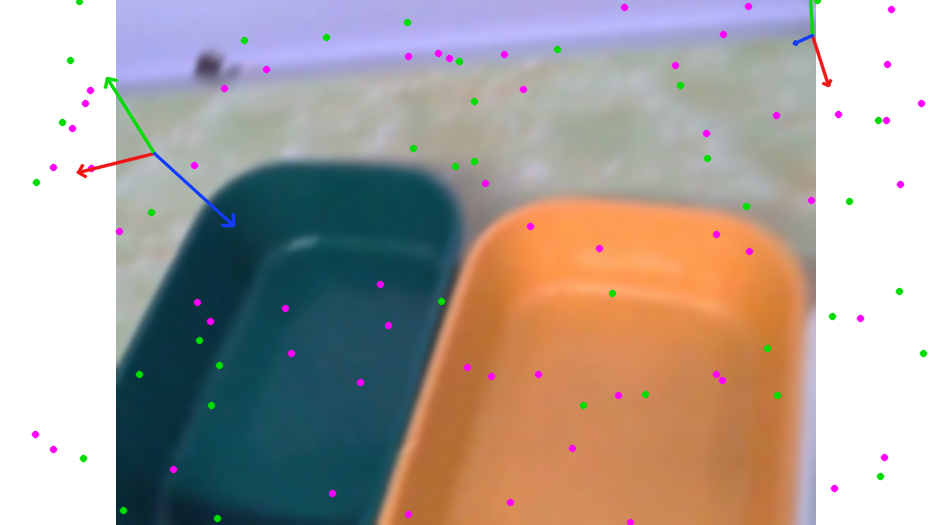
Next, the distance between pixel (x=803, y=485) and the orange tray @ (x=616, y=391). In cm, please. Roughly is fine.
12 centimeters
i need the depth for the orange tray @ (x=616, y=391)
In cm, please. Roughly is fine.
Maybe 40 centimeters.
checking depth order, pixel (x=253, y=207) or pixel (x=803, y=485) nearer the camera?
Pixel (x=803, y=485), it seems.
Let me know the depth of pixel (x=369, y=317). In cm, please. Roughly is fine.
46 centimeters or so.
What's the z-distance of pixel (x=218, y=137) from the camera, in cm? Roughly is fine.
Its depth is about 59 centimeters.
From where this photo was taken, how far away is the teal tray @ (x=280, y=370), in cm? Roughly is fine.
Looks like 45 centimeters.
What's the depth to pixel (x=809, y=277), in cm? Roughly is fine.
That's 43 centimeters.
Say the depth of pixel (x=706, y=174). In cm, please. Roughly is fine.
About 49 centimeters.
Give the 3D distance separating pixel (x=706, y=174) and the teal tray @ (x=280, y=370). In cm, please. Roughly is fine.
~29 centimeters
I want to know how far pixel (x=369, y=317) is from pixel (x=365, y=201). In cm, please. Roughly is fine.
Approximately 7 centimeters.
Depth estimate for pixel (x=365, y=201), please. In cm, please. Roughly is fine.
I'd say 47 centimeters.
